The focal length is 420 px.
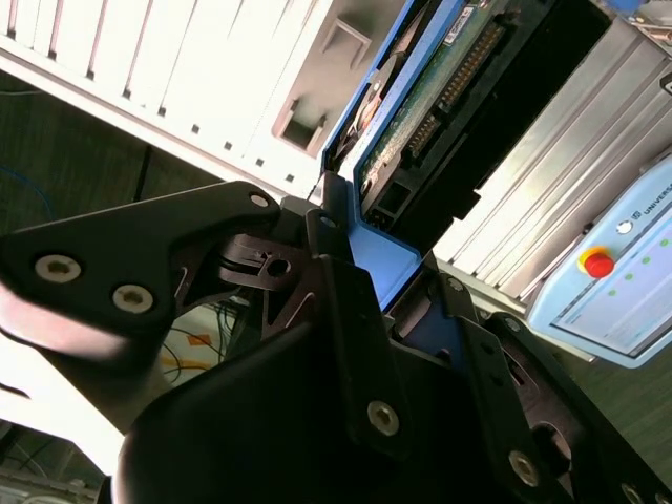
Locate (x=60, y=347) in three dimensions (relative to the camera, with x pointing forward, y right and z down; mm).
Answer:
(65, -44, 15)

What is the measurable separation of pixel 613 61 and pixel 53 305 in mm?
524

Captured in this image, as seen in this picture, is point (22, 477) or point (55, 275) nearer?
point (55, 275)

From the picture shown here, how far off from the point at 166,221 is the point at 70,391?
37 millimetres

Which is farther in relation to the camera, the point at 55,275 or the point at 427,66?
the point at 427,66

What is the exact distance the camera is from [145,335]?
6.6 cm

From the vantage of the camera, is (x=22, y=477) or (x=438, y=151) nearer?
(x=438, y=151)

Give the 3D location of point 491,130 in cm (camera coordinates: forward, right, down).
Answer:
(11.6, 4.4, -3.3)

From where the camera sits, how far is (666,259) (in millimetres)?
504

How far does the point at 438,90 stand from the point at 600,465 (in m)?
0.099

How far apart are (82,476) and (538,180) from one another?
8.453 feet

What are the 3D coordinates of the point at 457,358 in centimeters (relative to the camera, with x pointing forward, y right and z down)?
(9.7, 2.9, 2.6)

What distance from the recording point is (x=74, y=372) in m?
0.065

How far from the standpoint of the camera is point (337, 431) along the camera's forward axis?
6.5 centimetres

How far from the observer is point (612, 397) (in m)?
1.870

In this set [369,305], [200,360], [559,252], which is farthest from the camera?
[200,360]

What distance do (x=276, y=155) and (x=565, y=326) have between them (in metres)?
0.442

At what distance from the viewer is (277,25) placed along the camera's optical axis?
1.351 ft

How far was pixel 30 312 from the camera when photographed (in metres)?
0.062

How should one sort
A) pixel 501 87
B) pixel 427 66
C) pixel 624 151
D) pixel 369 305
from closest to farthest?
pixel 369 305, pixel 501 87, pixel 427 66, pixel 624 151

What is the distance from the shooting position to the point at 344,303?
8.6 centimetres

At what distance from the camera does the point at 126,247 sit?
0.077 m
